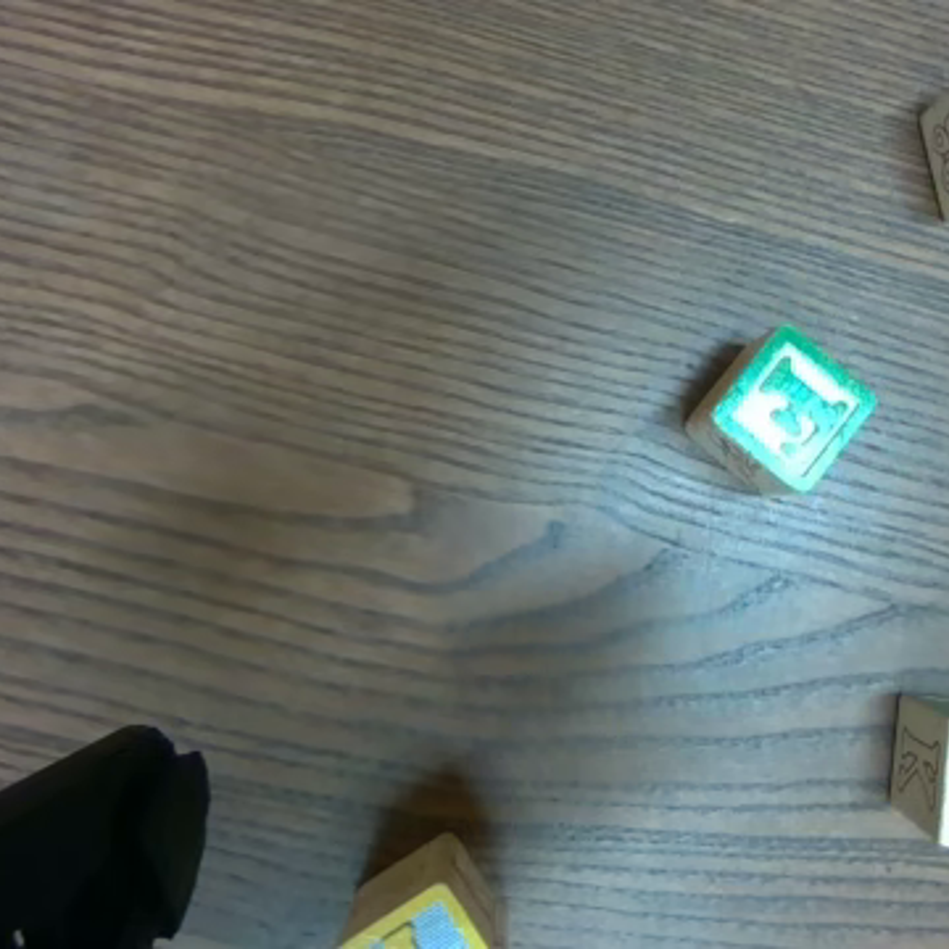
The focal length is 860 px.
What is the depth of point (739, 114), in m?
0.236
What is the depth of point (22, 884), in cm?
6.8
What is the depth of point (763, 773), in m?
0.229
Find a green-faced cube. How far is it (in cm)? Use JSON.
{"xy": [781, 417], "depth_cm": 20.2}
